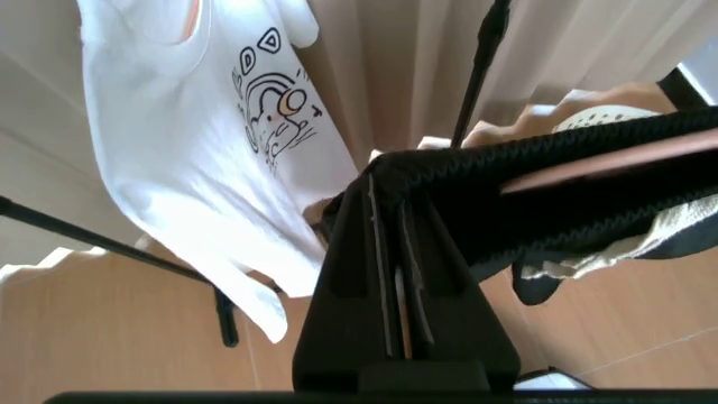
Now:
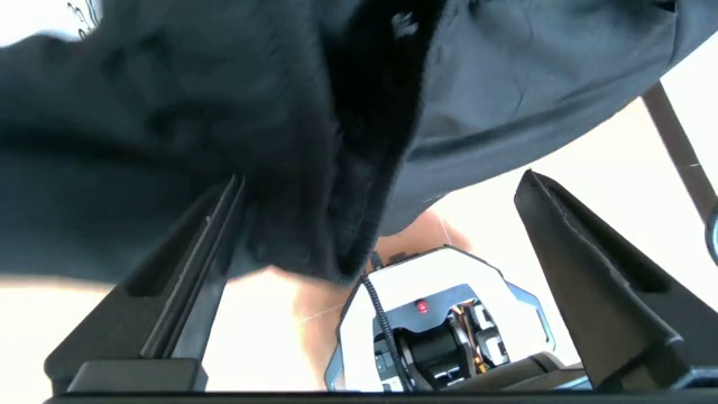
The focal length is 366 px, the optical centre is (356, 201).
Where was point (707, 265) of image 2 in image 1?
out of view
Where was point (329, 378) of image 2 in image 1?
out of view
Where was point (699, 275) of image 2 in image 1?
out of view
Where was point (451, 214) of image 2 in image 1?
[543, 329]
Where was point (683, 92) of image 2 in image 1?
out of view
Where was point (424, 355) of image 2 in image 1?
out of view
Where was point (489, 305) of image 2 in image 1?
out of view
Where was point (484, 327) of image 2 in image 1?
out of view
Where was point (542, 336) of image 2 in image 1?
out of view
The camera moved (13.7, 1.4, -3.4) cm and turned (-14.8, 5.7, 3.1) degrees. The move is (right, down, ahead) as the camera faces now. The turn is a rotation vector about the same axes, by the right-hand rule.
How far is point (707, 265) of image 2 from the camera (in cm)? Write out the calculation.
Same point in image 1: out of view, so can't triangulate
Depth ~ 117.2 cm
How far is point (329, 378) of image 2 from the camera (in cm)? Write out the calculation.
Same point in image 1: out of view, so can't triangulate
Depth ~ 108.9 cm
